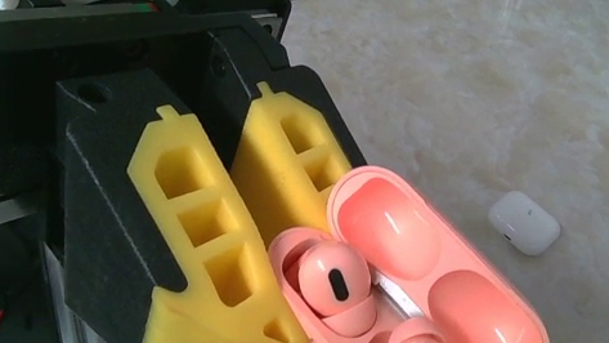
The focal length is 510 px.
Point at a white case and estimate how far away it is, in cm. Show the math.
Location: (523, 223)
Endpoints: (499, 200), (549, 246)
Apparent size = sqrt((549 - 499)**2 + (246 - 200)**2) = 68 px
Physical size ~ 5.8 cm
Distance from the camera = focal length * physical size / apparent size = 510 * 5.8 / 68 = 43.5 cm
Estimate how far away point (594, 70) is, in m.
0.574
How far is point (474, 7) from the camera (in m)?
0.631
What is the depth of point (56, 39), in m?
0.099
